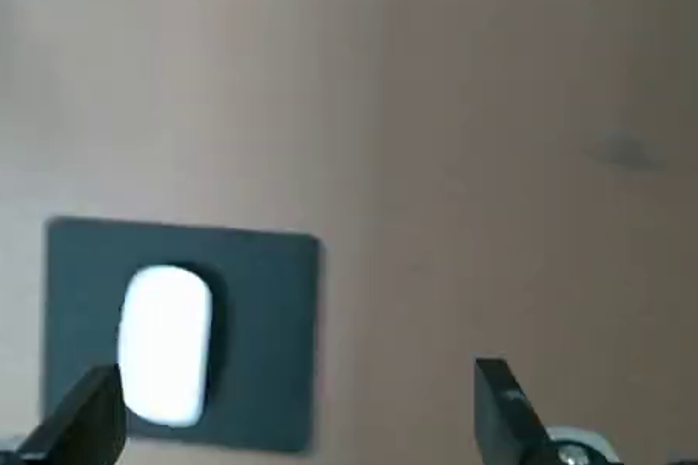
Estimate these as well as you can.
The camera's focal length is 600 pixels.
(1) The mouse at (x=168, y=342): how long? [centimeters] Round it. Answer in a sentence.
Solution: The span of the mouse at (x=168, y=342) along its longest direction is 11 centimeters.
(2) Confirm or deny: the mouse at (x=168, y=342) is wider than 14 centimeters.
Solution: no
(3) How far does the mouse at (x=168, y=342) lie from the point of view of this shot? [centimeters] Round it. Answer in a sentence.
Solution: Judging by eye, the mouse at (x=168, y=342) is 42 centimeters from the camera.
